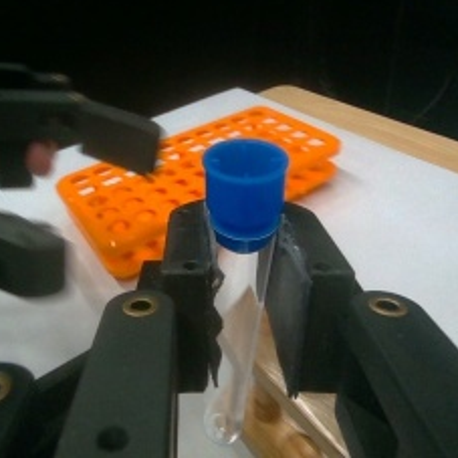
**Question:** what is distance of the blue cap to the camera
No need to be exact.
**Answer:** roughly 7 cm

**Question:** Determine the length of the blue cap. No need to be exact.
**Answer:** roughly 2 cm

